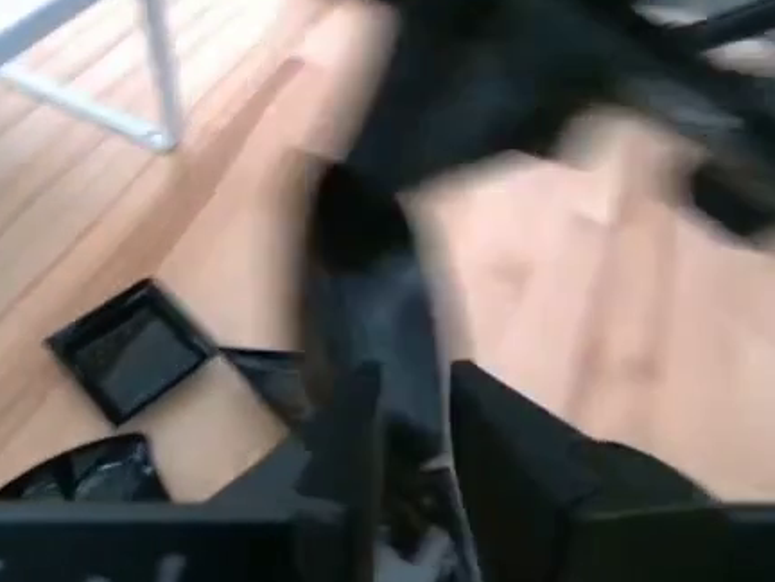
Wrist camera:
The z-distance from the camera to the square plate at (133, 347) is 30 centimetres.
The width of the square plate at (133, 347) is 6 centimetres.
